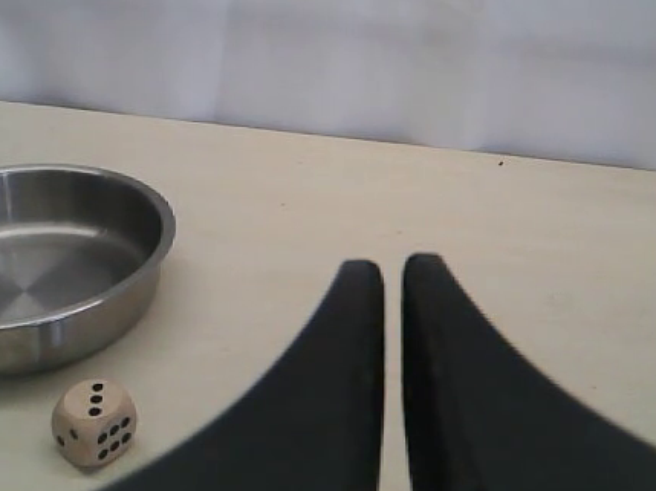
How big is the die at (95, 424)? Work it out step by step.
Real size ~ 3.9 cm
Opposite edges: (75, 384), (112, 459)
Size in the image = sqrt((112 - 75)**2 + (459 - 384)**2) = 84 px
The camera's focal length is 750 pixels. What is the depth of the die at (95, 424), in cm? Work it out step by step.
Distance from the camera = focal length * real size / size in the image = 750 * 3.9 / 84 = 34.8 cm
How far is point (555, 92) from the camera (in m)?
0.69
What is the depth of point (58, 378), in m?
0.41
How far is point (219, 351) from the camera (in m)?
0.43
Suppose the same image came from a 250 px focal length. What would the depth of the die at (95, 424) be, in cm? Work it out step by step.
Distance from the camera = focal length * real size / size in the image = 250 * 3.9 / 84 = 11.6 cm
